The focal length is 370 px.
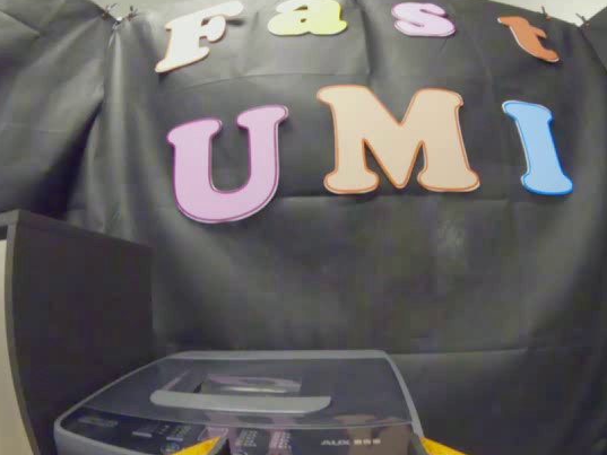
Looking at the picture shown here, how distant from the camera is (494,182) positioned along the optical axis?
724 millimetres

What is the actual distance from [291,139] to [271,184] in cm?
12.9

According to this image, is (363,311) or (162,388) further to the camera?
(363,311)

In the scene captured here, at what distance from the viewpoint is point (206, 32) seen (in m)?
0.967

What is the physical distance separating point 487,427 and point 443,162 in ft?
2.135

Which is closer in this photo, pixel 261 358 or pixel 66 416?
pixel 66 416

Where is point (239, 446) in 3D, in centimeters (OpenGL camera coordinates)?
(-5.6, -19.6, -24.3)

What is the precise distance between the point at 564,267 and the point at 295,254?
57.9cm

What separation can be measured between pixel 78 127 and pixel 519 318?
46.94 inches

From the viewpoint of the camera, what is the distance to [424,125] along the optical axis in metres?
0.770

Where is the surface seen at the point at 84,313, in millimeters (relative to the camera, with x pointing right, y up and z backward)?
(-271, -105, -386)

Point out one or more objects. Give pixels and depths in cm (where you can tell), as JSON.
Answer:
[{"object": "washing machine lid", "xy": [251, 390]}, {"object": "tall dark cabinet", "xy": [37, 351], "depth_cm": 29.0}]

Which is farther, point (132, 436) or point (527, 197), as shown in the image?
point (527, 197)

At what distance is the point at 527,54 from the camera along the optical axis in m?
0.833

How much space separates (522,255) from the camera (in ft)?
2.207

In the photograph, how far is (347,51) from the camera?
0.873m

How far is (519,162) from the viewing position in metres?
0.732

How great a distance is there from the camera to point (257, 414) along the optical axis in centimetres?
31.0
